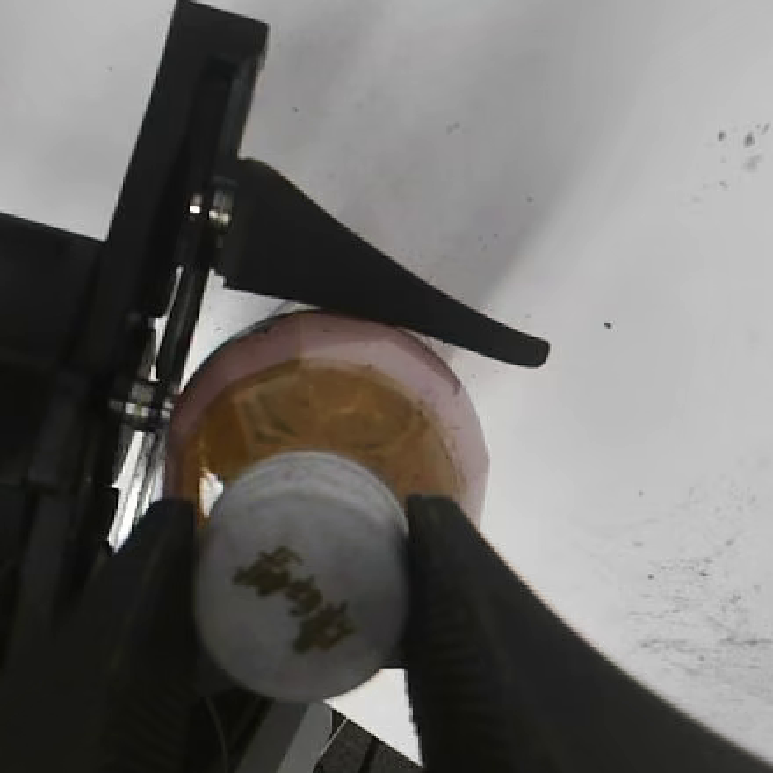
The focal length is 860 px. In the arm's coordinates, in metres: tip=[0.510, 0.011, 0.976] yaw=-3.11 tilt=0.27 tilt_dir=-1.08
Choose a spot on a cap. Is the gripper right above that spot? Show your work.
Cap: at (296, 573)
Where the gripper would land: (305, 564)
Error right in the picture ≈ 0.000 m
Error up in the picture ≈ 0.003 m
Picture right, in the arm's axes = (cos(yaw), sin(yaw)) = (cos(-3.11), sin(-3.11)) = (-1.000, -0.032)
Picture up, in the arm's axes = (-sin(yaw), cos(yaw)) = (0.032, -1.000)
Move = error right · picture right + error up · picture up = 0.000 · (-1.000, -0.032) + 0.003 · (0.032, -1.000) = (0.000, -0.003) m
Goal = tip + move = (0.510, 0.011) + (0.000, -0.003) = (0.510, 0.008) m
Length of the move = √(0.000² + (-0.003)²) = 0.003 m
Lined up (within 0.02 m)? 0.003 < 0.02, so yes
